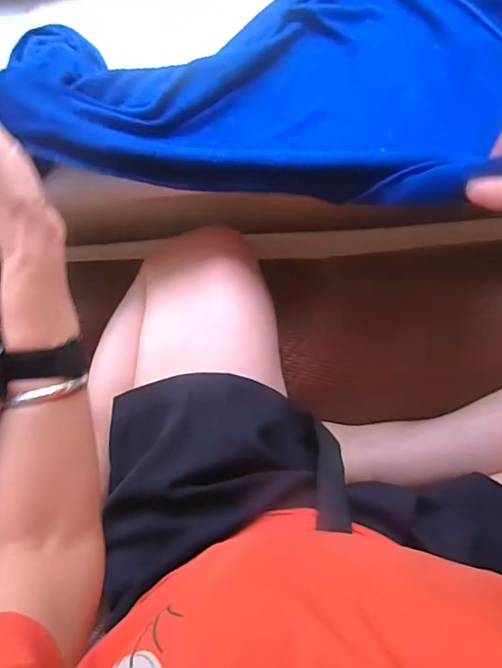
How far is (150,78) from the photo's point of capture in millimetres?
436

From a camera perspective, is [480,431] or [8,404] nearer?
[8,404]

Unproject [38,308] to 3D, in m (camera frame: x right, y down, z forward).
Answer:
(-0.142, -0.016, 0.323)

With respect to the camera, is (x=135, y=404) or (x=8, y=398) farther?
(x=135, y=404)

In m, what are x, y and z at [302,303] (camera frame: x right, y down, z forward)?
(0.055, -0.032, 0.573)

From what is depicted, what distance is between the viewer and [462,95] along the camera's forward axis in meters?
0.439

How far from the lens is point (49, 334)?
12.95 inches

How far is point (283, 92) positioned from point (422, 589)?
1.278 ft

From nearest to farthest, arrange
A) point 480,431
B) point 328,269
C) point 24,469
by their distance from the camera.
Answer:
point 24,469, point 480,431, point 328,269

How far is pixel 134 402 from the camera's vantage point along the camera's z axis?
47.5cm

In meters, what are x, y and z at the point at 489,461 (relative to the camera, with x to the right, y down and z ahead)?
(0.218, 0.120, 0.478)

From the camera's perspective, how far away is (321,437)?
499mm

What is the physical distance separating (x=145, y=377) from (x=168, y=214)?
6.90 inches

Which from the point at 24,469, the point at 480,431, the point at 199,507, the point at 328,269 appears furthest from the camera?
the point at 328,269

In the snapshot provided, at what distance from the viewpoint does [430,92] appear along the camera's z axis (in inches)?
17.44

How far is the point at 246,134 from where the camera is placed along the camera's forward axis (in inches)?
17.17

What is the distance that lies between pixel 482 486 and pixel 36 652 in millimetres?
395

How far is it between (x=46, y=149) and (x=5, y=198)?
0.062 m

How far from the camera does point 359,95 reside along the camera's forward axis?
0.446 meters

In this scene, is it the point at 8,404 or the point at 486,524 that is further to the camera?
the point at 486,524

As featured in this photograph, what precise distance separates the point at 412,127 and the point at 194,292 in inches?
8.98

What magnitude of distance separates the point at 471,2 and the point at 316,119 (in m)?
0.147

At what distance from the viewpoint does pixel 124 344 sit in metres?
0.511
